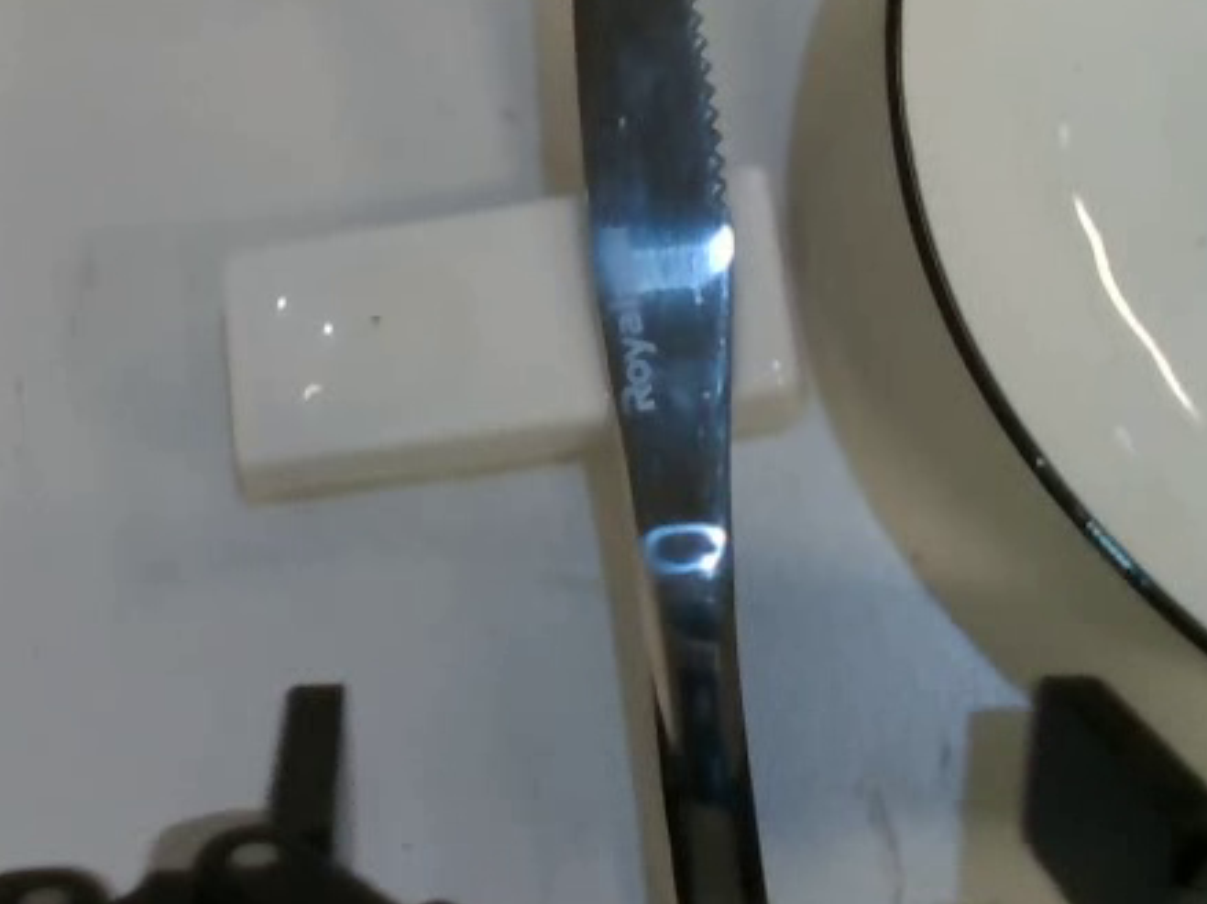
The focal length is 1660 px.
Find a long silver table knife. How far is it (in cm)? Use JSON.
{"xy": [658, 188], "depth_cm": 21.2}
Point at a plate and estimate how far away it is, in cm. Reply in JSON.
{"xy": [1073, 64], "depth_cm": 20.9}
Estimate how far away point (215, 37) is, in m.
0.248
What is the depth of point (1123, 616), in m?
0.206
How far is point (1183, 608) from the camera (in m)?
0.183
